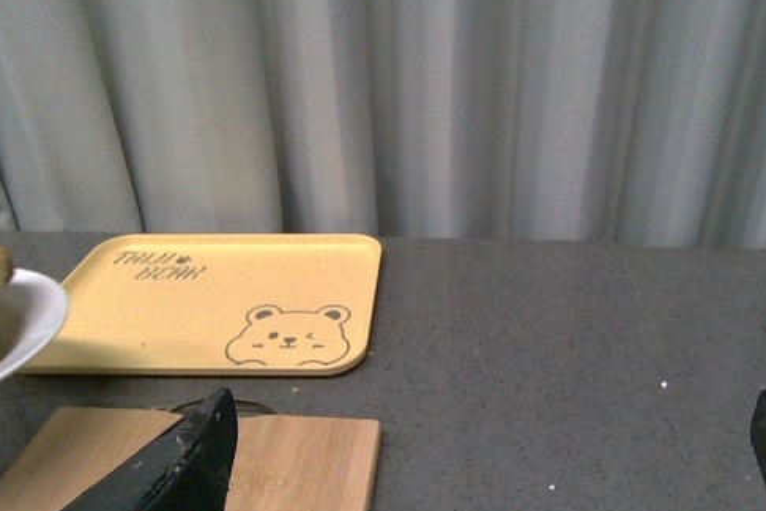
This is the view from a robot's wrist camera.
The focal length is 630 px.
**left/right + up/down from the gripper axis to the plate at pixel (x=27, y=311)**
left 283 millimeters / down 170 millimeters

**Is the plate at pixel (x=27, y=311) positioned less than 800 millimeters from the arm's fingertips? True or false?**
true

